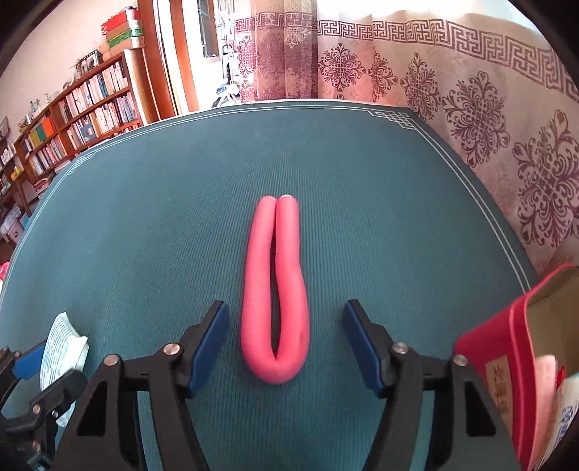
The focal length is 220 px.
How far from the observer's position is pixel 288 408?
0.092 m

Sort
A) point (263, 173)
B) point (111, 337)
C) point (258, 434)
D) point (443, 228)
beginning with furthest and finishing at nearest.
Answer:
point (263, 173) > point (443, 228) > point (111, 337) > point (258, 434)

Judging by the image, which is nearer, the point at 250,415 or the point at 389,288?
the point at 250,415

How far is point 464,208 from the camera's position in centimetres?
17.1

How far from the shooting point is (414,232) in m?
0.155

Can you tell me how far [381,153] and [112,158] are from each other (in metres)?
0.422

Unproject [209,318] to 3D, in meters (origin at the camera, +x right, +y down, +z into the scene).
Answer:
(-0.035, 0.033, 0.096)

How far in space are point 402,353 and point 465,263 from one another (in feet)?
0.403

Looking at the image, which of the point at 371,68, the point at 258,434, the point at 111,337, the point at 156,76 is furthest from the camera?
the point at 156,76

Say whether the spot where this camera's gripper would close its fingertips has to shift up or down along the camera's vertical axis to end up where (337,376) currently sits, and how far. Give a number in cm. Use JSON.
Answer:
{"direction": "down", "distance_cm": 3.1}

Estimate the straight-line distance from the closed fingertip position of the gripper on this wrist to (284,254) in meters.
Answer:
0.032

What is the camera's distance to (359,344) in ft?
0.285

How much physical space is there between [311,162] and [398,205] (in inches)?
3.77

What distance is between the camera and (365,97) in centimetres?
46.1

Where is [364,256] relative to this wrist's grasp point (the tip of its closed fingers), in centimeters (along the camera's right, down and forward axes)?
(5.3, -3.0, 1.6)

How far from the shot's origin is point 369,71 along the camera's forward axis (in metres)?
0.405

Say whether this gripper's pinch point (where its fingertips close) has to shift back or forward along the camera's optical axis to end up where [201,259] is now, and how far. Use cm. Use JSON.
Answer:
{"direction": "forward", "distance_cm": 2.0}

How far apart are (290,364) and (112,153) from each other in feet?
1.453

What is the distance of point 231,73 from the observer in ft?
9.273

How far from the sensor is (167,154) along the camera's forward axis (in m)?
0.248

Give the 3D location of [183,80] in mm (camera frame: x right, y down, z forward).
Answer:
(-1038, -1704, 1610)

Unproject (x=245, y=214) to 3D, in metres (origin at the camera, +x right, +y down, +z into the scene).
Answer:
(-0.031, -0.026, 0.173)

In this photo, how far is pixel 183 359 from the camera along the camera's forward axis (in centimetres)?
6.9

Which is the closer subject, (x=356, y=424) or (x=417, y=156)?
(x=356, y=424)

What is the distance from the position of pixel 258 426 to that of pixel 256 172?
204mm

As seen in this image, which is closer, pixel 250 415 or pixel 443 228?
pixel 250 415

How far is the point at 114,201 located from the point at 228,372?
23.3 cm
